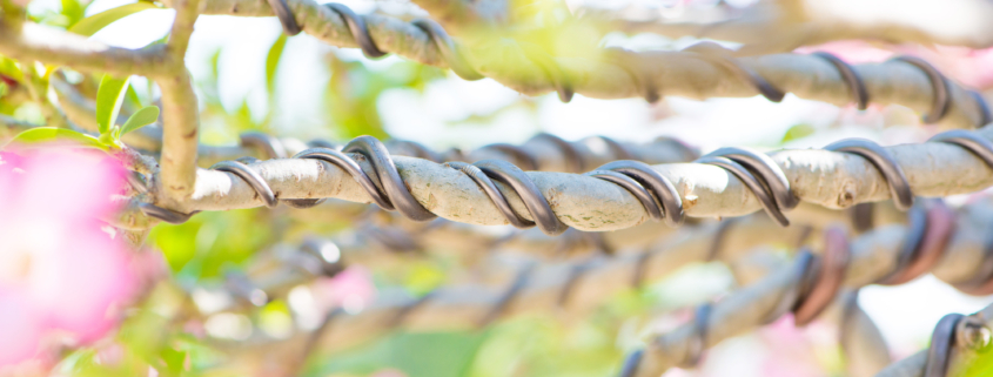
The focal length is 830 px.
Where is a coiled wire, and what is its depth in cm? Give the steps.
Location: (757, 179)
Edge pixels: (720, 148), (794, 207)
Apparent size = sqrt((794 - 720)^2 + (207 - 148)^2) = 95 px
Real size ≈ 2.6 cm
Distance from the camera = focal length * real size / apparent size = 830 * 2.6 / 95 = 22.7 cm
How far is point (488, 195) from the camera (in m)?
0.206
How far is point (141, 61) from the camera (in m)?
0.177
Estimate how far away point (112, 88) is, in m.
0.210
